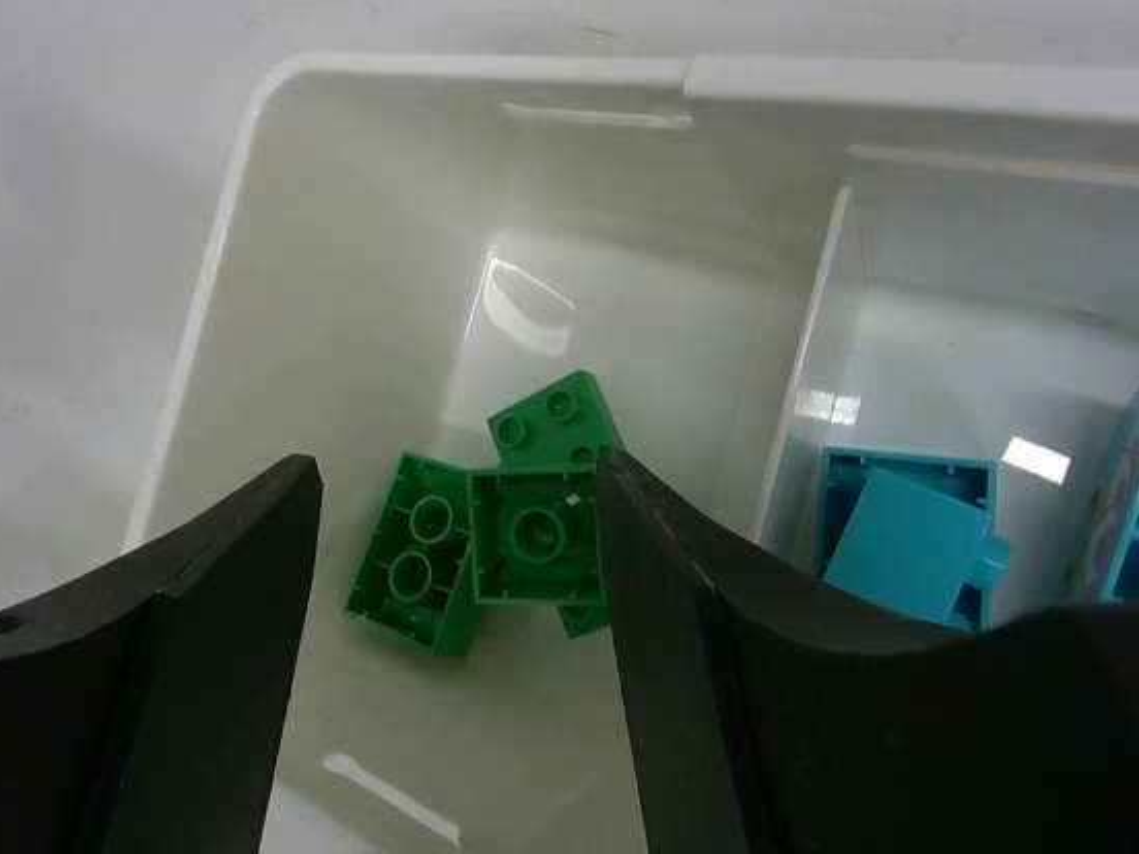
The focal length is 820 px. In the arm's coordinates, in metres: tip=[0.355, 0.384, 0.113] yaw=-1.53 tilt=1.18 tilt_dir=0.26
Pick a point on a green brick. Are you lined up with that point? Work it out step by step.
Green brick: pixel (413, 590)
Where the gripper would land if lowered vertically: (559, 491)
Gap right in the picture ≈ -0.050 m
Gap up in the picture ≈ -0.023 m
Picture right, in the arm's axes = (cos(yaw), sin(yaw)) = (cos(-1.53), sin(-1.53)) = (0.041, -0.999)
Picture up, in the arm's axes = (-sin(yaw), cos(yaw)) = (0.999, 0.041)
Move = gap right × picture right + gap up × picture up = -0.050 × (0.041, -0.999) + (-0.023) × (0.999, 0.041) = (-0.025, 0.049) m
Target = tip + move = (0.355, 0.384) + (-0.025, 0.049) = (0.330, 0.433) m
Length of the move = √((-0.025)² + 0.049²) = 0.055 m
Lined up (within 0.02 m)? 0.055 ≥ 0.02, so no
